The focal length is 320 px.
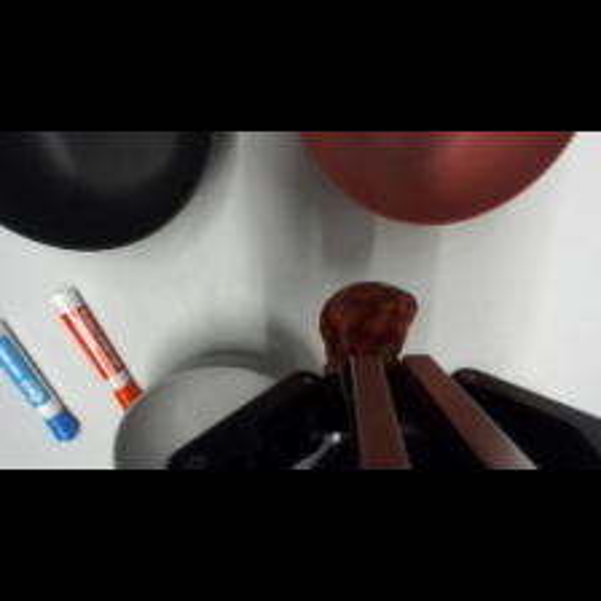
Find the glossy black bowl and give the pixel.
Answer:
(97,183)

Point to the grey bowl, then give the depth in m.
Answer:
(189, 409), 0.299 m

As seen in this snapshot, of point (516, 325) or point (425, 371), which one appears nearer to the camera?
point (425, 371)

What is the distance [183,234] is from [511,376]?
31.6 centimetres

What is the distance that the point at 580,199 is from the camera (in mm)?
256

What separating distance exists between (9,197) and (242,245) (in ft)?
0.496

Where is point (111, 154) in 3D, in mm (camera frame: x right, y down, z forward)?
(-141, -112, 241)

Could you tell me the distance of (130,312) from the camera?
0.277 metres

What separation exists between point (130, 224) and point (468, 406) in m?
0.228

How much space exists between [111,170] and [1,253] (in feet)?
0.384

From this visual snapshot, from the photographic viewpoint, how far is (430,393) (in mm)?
94

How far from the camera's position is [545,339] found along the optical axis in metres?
0.290

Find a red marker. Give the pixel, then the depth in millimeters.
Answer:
(95, 350), 272 millimeters

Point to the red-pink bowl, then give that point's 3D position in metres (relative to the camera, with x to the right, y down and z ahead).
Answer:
(435,167), at (0.101, -0.103, 0.243)

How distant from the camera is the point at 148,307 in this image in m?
0.276

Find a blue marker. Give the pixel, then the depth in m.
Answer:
(33,382), 0.282 m

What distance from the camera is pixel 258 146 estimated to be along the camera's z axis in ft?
0.794

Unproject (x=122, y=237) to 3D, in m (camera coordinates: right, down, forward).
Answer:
(-0.115, -0.043, 0.208)

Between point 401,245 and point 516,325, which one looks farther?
point 516,325

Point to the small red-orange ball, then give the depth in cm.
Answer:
[368,317], 13.4 cm

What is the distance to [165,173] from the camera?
244 millimetres

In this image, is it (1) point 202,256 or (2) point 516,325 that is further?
(2) point 516,325

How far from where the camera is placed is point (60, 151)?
0.782 ft
